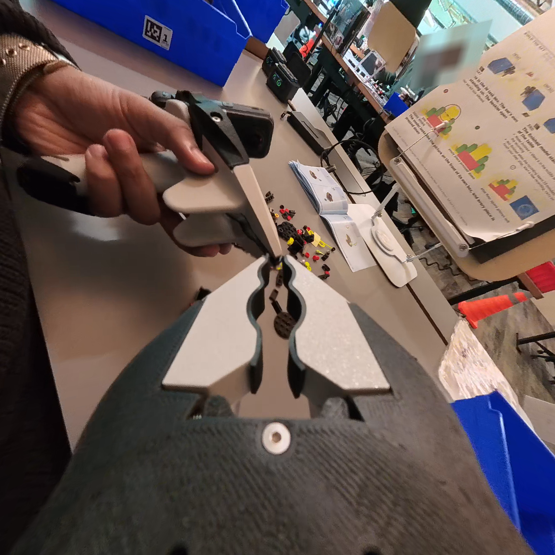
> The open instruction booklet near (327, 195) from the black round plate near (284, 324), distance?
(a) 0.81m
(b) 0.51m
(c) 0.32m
(c)
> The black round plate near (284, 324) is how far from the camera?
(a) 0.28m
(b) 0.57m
(a)
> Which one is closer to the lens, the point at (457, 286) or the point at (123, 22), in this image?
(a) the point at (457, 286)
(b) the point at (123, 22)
(b)
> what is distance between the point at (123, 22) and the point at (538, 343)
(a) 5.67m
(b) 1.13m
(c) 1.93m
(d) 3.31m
(a)
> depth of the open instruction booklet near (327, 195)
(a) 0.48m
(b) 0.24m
(a)
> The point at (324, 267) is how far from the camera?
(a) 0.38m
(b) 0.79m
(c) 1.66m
(a)
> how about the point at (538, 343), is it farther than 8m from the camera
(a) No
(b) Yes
(a)
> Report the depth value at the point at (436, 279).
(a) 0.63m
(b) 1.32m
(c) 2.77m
(c)
